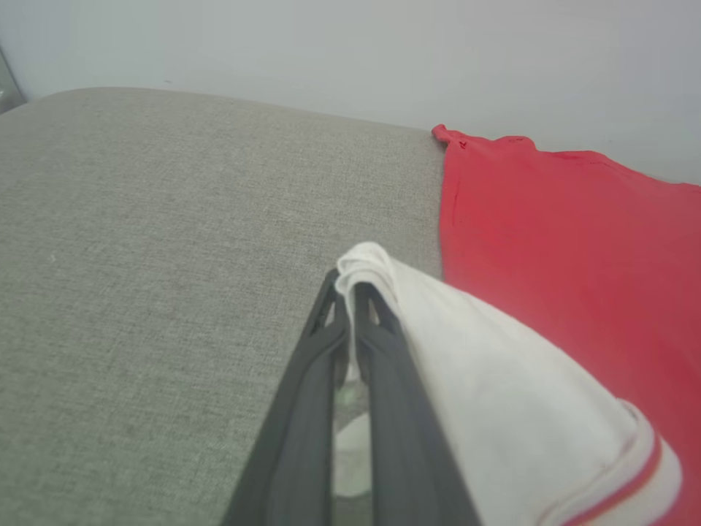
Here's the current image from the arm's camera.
Q1. I'd like the distance from the camera to pixel <410, 429>. [cm]
A1. 6.1

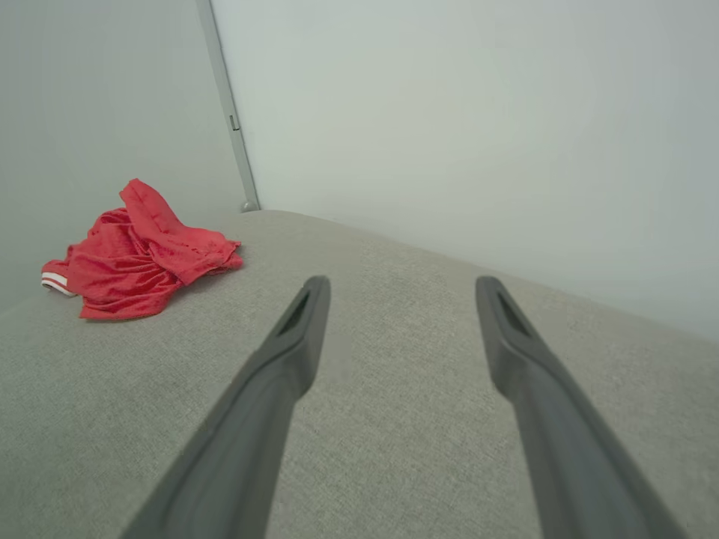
Q2. I'd like the distance from the camera to pixel <7, 412>. [cm]
A2. 32.7

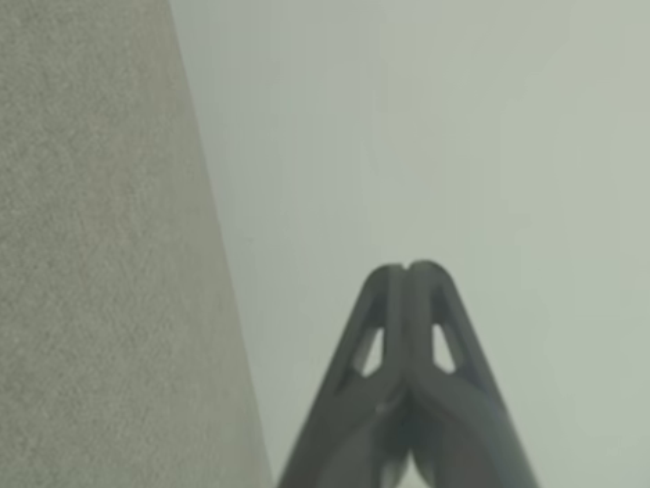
Q3. I'd like the distance from the camera to pixel <63, 329>. [cm]
A3. 26.5

